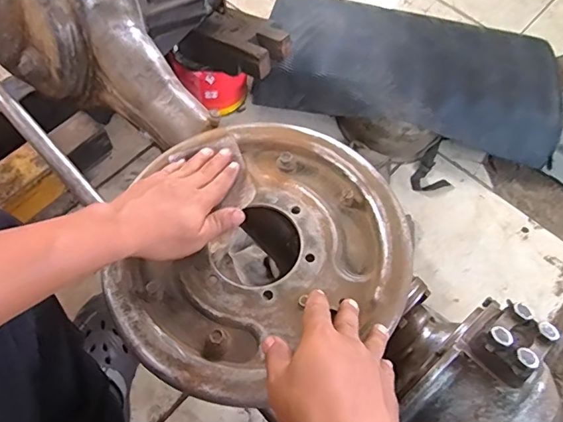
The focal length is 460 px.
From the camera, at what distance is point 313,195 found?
50.0 centimetres

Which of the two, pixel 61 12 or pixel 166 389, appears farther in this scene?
pixel 166 389

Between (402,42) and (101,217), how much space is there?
74.2 cm

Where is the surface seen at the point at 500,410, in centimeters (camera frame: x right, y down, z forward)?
(18.8, 17.2, 40.1)

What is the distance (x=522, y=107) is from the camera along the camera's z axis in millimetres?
900

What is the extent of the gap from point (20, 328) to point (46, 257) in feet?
0.357

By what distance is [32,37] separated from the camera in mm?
590

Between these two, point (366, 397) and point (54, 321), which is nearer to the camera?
point (366, 397)

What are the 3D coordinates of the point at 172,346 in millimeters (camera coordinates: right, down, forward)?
(-98, 121, 407)

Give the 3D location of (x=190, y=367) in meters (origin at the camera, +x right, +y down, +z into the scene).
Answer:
(-0.079, 0.136, 0.395)

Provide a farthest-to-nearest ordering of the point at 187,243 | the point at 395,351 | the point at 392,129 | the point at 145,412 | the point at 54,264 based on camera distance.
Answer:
the point at 392,129
the point at 145,412
the point at 395,351
the point at 187,243
the point at 54,264

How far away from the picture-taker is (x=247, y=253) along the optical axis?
31.72 inches

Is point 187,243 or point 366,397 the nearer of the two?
point 366,397

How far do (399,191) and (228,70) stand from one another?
1.334 ft

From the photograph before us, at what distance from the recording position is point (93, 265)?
0.371 m

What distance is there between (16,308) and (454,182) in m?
0.829

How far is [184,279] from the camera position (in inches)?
17.99

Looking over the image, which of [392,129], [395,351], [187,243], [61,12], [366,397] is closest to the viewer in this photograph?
[366,397]

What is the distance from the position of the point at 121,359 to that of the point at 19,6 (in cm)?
51.2

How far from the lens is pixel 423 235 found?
892mm

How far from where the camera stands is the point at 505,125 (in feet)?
2.930

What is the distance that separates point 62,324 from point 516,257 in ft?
2.582

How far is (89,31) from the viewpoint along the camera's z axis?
0.576 meters
